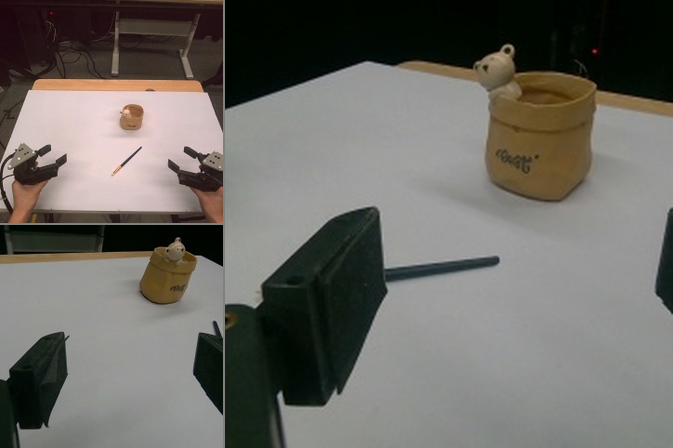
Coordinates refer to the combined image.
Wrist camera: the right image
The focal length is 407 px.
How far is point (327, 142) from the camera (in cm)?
43.1
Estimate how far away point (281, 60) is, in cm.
86.0
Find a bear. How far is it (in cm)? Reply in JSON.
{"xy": [496, 71], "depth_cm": 27.9}
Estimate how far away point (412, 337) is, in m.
0.220
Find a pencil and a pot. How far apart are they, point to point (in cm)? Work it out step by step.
Pencil: at (440, 269), depth ~ 25.7 cm
Pot: at (541, 137), depth ~ 28.1 cm
Difference in the image plane ~ 11.1 cm
Depth difference = 28.1 - 25.7 = 2.4 cm
Straight-line distance = sqrt(difference in the image plane**2 + depth difference**2) = sqrt(11.1**2 + 2.4**2) = 11.4 cm
